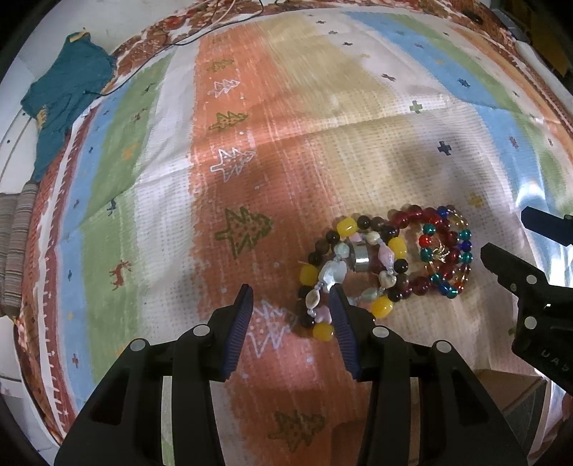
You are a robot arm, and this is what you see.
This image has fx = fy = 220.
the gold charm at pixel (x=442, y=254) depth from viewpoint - 5.0 inches
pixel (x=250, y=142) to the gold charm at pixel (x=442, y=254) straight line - 7.1 inches
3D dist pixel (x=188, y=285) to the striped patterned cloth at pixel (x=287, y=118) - 6.6 inches
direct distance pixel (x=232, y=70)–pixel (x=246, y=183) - 7.7 inches
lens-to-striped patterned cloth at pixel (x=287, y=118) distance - 7.3 inches
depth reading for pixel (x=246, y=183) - 6.6 inches
